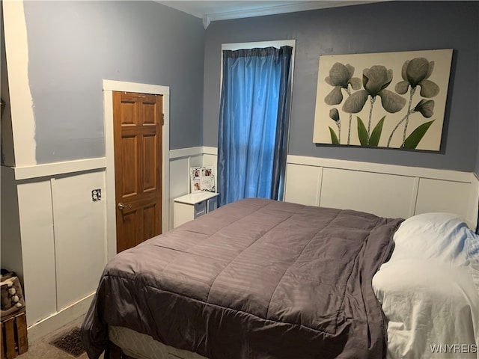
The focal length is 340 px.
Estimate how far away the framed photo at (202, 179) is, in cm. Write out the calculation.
Opposite edges: (190, 179), (215, 179)
True span ≈ 28.7 cm
Span in pixels = 215 − 190 = 25 px
Distance = focal length × true span ÷ span in pixels = 340 × 28.7 ÷ 25 = 390.3 cm
